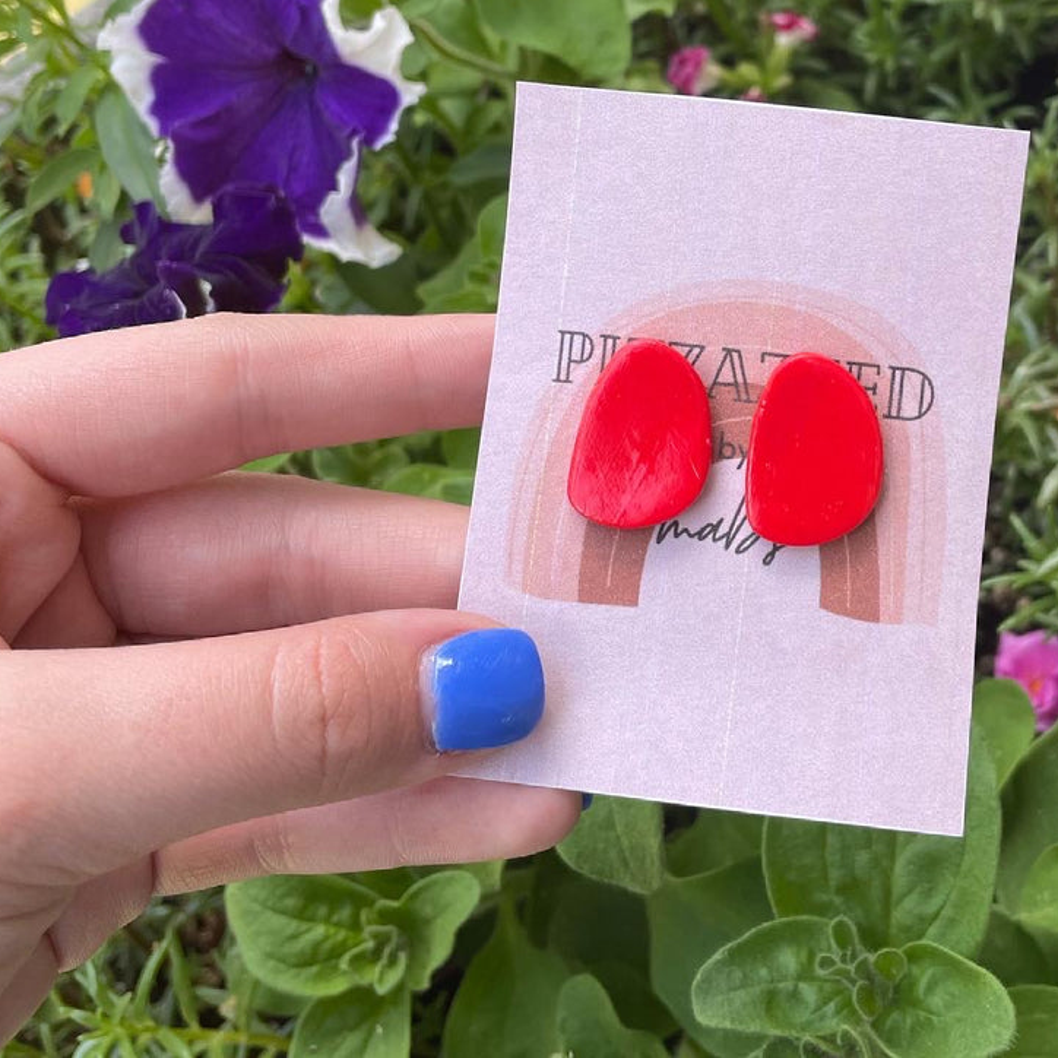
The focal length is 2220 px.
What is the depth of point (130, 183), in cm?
37.0
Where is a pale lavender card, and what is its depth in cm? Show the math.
Position in the image: (703, 588)
Endpoints: (747, 104), (747, 804)
Span in the image = 804 - 104 = 700 px
True span ≈ 8.5 cm
Distance from the camera = focal length · true span / span in the image = 2220 · 8.5 / 700 = 27.0 cm
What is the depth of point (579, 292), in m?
0.271
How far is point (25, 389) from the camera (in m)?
0.286
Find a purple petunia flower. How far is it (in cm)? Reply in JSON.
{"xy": [262, 76], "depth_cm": 37.5}
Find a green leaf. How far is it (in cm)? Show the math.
Position in the image: (893, 873)
Endpoints: (770, 884), (992, 862)
Span in the image = √((992 - 770)² + (884 - 862)²) = 223 px
True span ≈ 3.1 cm
Distance from the camera = focal length · true span / span in the image = 2220 · 3.1 / 223 = 30.9 cm
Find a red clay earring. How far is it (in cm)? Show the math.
Position in the image: (811, 455)
Endpoints: (804, 545), (820, 354)
Span in the image = √((820 - 804)² + (545 - 354)²) = 192 px
True span ≈ 2.3 cm
Distance from the camera = focal length · true span / span in the image = 2220 · 2.3 / 192 = 26.6 cm
